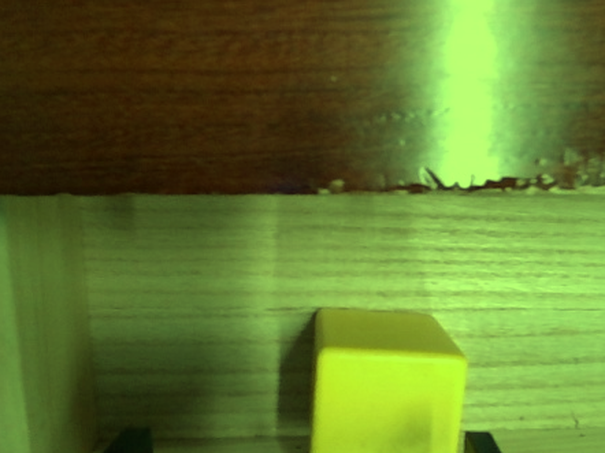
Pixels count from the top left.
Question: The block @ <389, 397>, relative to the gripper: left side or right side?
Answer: My answer: right.

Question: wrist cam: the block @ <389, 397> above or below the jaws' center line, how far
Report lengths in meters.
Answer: 0.01 meters up relative to the gripper axis.

